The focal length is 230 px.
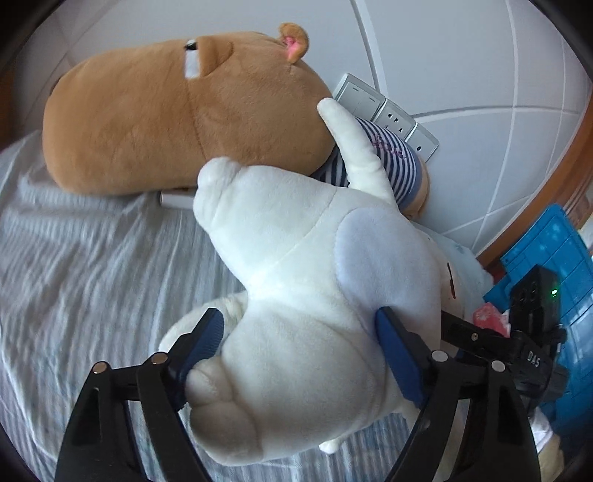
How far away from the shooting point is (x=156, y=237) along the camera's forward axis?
0.528 ft

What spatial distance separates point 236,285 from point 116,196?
139mm

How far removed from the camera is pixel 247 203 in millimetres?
105

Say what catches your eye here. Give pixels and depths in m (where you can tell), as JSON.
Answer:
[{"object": "striped bedsheet", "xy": [74, 260]}, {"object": "blue box", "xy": [549, 260]}, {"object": "white plush toy", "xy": [297, 297], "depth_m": 0.094}, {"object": "brown plush dog", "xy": [156, 119], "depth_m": 0.106}]

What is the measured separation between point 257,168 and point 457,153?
1.692 ft

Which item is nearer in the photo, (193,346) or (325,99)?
(193,346)

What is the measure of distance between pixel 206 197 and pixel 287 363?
85 millimetres

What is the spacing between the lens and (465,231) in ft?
2.097

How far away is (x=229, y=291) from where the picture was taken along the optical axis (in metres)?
0.166

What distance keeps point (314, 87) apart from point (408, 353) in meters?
0.178

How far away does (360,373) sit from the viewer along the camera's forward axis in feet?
0.259

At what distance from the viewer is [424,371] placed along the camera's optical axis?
6.2cm

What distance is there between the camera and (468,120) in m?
0.324

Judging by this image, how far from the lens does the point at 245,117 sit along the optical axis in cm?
12.5

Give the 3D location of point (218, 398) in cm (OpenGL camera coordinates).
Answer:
(-2.7, -5.1, -6.3)

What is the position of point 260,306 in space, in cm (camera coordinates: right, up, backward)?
(-1.5, -2.4, -9.5)

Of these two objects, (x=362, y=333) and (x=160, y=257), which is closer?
(x=362, y=333)

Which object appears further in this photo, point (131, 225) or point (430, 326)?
point (131, 225)
